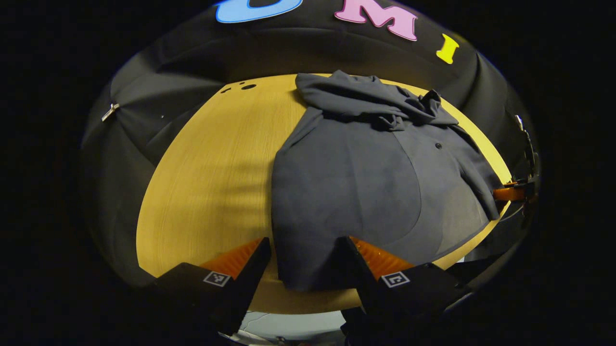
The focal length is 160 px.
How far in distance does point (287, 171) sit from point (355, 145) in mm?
111

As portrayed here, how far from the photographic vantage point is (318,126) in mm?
247

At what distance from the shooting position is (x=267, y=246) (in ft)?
0.42

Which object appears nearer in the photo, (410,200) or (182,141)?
(410,200)

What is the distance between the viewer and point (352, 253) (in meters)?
0.11

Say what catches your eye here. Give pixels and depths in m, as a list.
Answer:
- dark grey buttoned shirt (356, 178): 0.181 m
- yellow wooden table (211, 173): 0.196 m

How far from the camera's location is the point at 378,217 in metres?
0.15

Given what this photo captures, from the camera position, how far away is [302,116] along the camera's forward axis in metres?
0.26

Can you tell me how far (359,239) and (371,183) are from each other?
78mm

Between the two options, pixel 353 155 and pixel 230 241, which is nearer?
pixel 230 241

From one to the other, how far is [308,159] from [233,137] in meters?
0.15

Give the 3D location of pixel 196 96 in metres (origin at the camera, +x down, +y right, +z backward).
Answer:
(-0.378, -0.456, -0.420)

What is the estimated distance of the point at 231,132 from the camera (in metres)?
0.26

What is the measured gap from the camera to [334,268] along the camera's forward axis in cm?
11.8

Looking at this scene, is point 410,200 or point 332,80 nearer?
point 410,200

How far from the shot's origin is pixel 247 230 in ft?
0.49

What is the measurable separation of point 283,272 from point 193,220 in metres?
0.14

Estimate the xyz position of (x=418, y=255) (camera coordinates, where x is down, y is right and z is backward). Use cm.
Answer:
(9.7, 12.3, -11.5)
